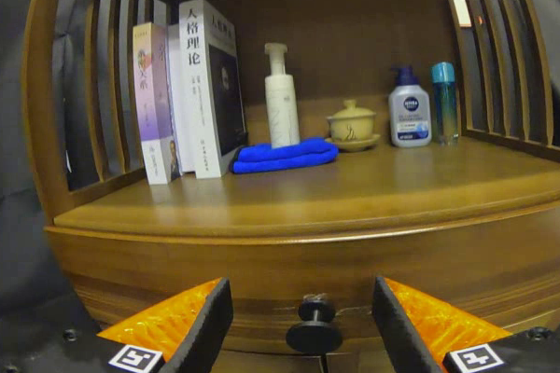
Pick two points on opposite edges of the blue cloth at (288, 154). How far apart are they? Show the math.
Physical size ≈ 13.0 cm
Edge pixels: (234, 161), (337, 148)
Apparent size = √((337 − 234)² + (161 − 148)²) = 104 px
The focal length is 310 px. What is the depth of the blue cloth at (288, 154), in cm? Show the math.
Depth = focal length × physical size / apparent size = 310 × 13.0 / 104 = 38.8 cm
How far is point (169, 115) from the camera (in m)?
0.372
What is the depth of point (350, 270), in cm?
18.8
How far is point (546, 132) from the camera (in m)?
0.269
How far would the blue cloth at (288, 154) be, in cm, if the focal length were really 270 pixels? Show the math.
Depth = focal length × physical size / apparent size = 270 × 13.0 / 104 = 33.8 cm
